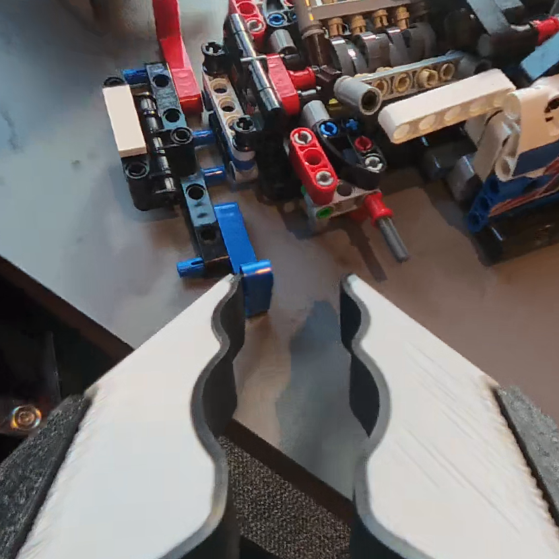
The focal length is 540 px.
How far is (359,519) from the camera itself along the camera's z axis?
0.071 metres

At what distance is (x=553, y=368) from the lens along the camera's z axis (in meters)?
0.166

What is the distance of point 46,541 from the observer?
0.067 metres

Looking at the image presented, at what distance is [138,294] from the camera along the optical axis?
16.8 cm

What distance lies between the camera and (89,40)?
21.6cm

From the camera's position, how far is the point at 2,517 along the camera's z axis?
0.230ft

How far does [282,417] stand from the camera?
15.3 centimetres

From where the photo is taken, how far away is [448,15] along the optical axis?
0.164 meters

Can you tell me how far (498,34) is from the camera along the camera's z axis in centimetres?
15.6
